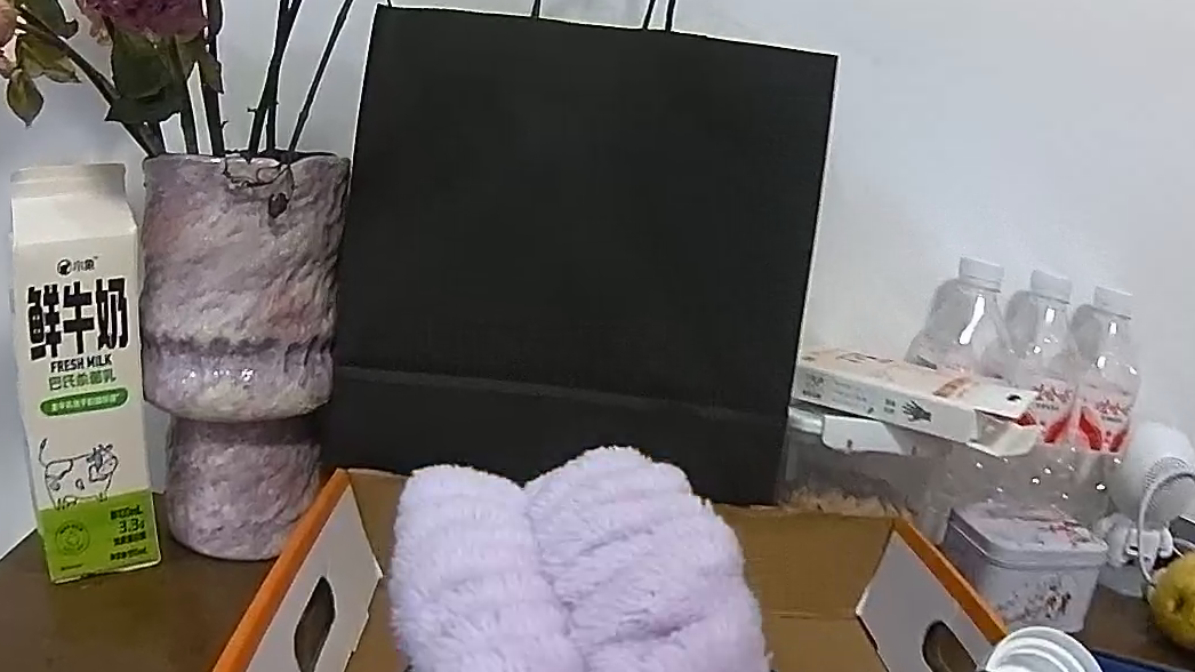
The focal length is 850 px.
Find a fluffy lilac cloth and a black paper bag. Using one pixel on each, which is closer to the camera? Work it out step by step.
Fluffy lilac cloth: pixel (575, 618), depth ≈ 11.6 cm
Black paper bag: pixel (575, 257), depth ≈ 44.1 cm
Compare the depths: 11.6 < 44.1
Closer to the camera: fluffy lilac cloth
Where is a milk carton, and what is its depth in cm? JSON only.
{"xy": [73, 221], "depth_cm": 38.3}
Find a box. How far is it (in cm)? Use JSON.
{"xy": [855, 598], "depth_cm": 49.6}
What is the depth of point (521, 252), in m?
0.44
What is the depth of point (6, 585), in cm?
40.7
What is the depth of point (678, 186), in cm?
42.9
